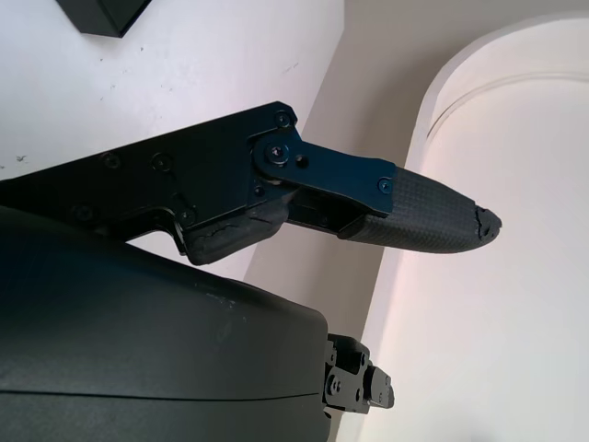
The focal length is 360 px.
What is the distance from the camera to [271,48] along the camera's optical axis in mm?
536

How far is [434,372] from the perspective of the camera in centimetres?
72.9

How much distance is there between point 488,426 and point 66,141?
817 millimetres

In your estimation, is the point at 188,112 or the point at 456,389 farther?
the point at 456,389

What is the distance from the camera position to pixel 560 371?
0.695m

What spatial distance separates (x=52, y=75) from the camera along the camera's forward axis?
24.5cm

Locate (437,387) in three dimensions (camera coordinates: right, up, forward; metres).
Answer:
(0.271, -0.331, 0.721)

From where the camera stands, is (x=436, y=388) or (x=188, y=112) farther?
(x=436, y=388)

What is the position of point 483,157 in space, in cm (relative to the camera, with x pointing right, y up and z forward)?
(44.2, 15.6, 87.7)

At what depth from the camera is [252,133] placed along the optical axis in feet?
0.290

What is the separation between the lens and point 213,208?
0.081 m

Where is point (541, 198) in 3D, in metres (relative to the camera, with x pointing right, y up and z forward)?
(0.541, 0.053, 0.810)

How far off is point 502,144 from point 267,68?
0.642 metres

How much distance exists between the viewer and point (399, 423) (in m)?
0.709

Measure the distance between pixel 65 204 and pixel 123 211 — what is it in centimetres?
1.0

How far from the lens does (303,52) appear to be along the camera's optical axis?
25.64 inches

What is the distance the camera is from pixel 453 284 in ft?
2.550

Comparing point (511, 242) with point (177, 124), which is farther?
point (511, 242)

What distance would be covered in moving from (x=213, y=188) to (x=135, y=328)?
35 millimetres

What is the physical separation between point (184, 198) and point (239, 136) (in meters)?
0.020

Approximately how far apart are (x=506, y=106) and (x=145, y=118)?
89.9 cm

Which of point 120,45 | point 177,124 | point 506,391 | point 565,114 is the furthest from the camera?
point 565,114

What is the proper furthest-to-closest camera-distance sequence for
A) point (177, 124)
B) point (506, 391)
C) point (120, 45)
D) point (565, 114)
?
1. point (565, 114)
2. point (506, 391)
3. point (177, 124)
4. point (120, 45)
